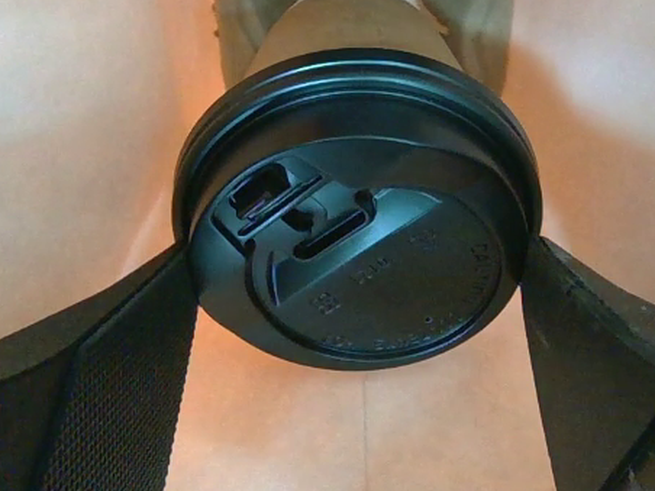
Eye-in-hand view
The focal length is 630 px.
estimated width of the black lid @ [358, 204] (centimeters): 8
